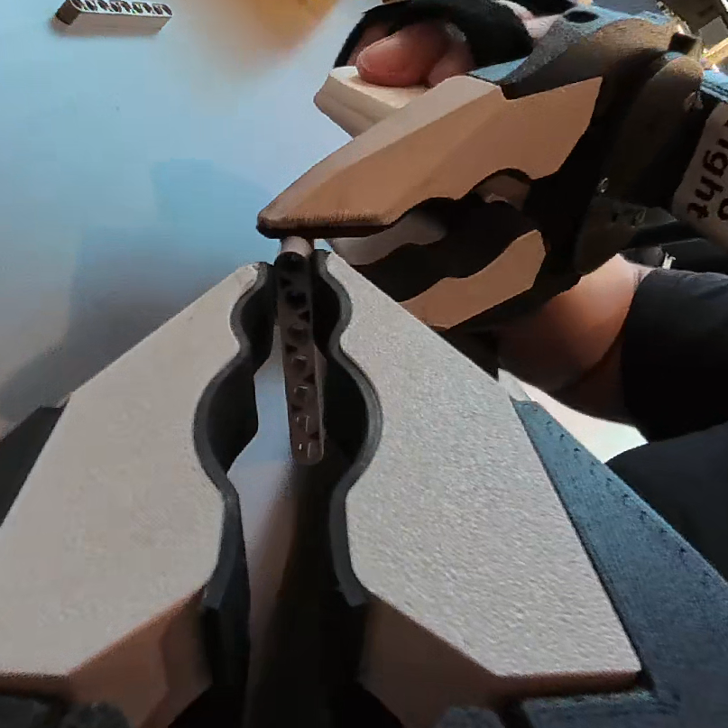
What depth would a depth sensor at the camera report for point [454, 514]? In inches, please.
approx. 3 inches
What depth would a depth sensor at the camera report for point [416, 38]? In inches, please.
approx. 8 inches
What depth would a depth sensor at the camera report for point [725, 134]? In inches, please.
approx. 9 inches
